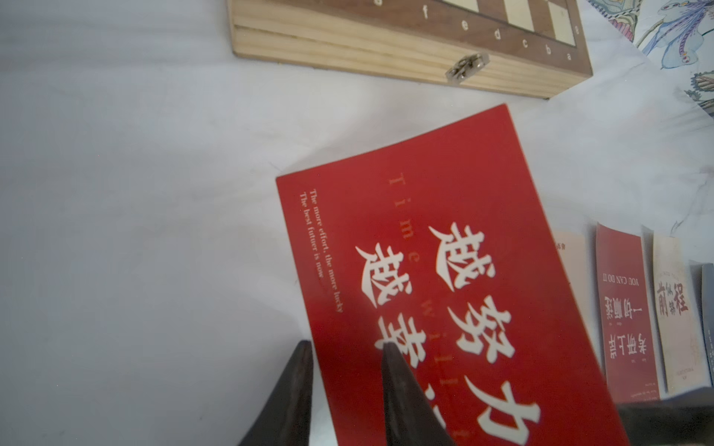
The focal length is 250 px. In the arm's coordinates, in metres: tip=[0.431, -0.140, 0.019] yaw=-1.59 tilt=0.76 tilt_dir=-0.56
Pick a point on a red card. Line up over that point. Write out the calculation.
Red card: at (444, 250)
Going straight down, the gripper lands at: (354, 359)
Offset right in the picture ≈ 0.023 m
Offset up in the picture ≈ 0.037 m
Picture right, in the arm's axes = (cos(yaw), sin(yaw)) = (cos(-1.59), sin(-1.59)) = (-0.019, -1.000)
Picture up, in the arm's axes = (-sin(yaw), cos(yaw)) = (1.000, -0.019)
Move = offset right × picture right + offset up × picture up = 0.023 × (-0.019, -1.000) + 0.037 × (1.000, -0.019) = (0.037, -0.024) m
Goal = tip + move = (0.431, -0.140) + (0.037, -0.024) = (0.468, -0.164) m
Distance to move = √(0.037² + (-0.024)²) = 0.044 m
Lined up before moving (within 0.02 m)? 0.044 ≥ 0.02, so no
